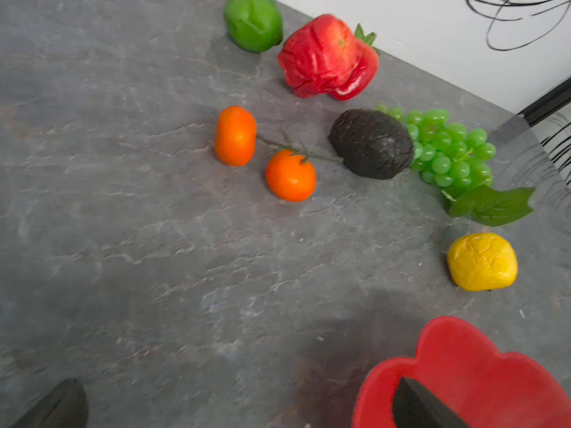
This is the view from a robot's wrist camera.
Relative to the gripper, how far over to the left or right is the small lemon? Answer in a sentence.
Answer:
For the fingers to line up with the small lemon, the hand should shift 22.4 cm to the right.
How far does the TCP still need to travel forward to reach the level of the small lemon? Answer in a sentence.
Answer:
The small lemon lies ahead of the gripper tips, along the gripper axis, by 18.9 cm.
